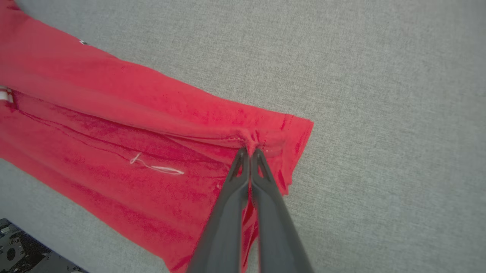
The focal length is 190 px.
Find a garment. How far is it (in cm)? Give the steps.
Position in the image: (122, 135)
Opposite edges: (95, 215), (154, 70)
Size in pixels = √((154 − 95)² + (215 − 70)²) = 157 px
Real size ≈ 13.7 cm
Depth = focal length × real size ÷ size in pixels = 190 × 13.7 ÷ 157 = 16.6 cm
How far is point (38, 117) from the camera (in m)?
0.18
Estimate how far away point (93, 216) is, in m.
0.17
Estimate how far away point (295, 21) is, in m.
0.18
